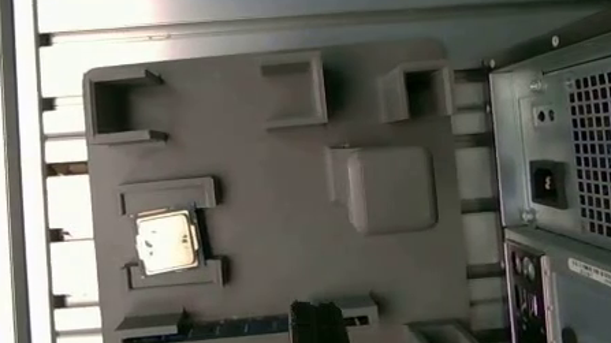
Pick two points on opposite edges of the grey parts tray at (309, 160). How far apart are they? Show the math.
Physical span ≈ 21.8 cm
Edge pixels: (95, 231), (459, 200)
Apparent span = √((459 - 95)² + (231 - 200)²) = 365 px
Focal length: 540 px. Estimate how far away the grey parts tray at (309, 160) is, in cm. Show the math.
Depth = focal length × physical span / apparent span = 540 × 21.8 / 365 = 32.3 cm
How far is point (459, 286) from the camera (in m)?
0.32
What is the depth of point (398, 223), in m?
0.18
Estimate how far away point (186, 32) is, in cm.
33.3
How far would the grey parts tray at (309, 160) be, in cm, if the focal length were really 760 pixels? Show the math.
Depth = focal length × physical span / apparent span = 760 × 21.8 / 365 = 45.4 cm
